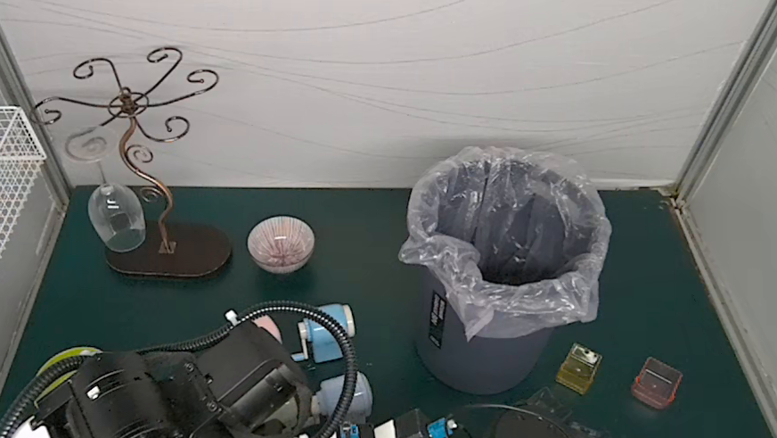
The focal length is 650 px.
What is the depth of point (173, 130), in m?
0.843
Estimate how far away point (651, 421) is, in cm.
96.2
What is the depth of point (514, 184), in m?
0.892
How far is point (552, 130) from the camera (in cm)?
116.8
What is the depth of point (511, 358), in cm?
97.7
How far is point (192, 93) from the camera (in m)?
0.904
